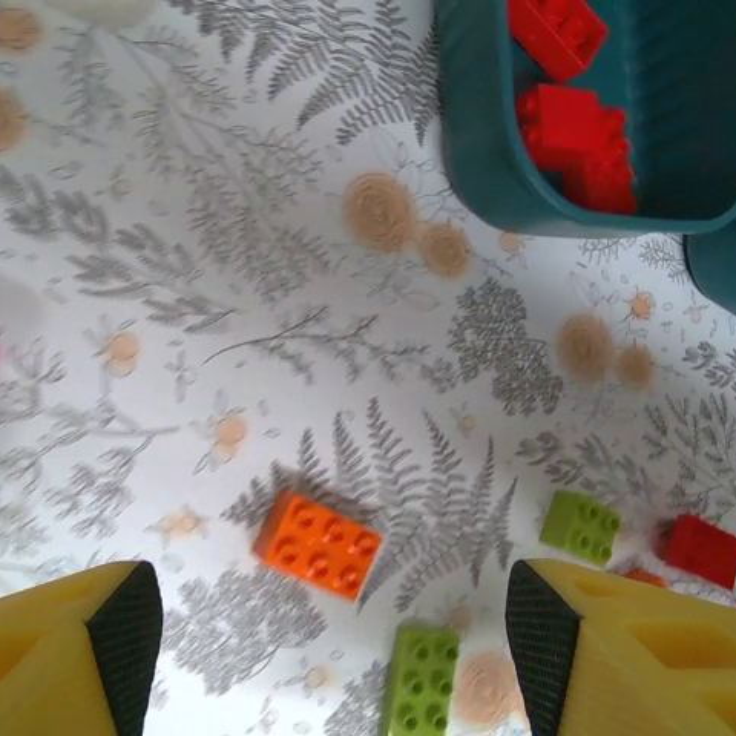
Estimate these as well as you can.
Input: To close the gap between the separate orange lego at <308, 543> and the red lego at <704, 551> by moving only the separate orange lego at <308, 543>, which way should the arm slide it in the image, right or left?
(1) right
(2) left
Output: 1
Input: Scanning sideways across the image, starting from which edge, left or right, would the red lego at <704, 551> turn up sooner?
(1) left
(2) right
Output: 2
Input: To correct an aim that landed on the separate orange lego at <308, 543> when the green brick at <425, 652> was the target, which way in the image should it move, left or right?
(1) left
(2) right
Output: 2
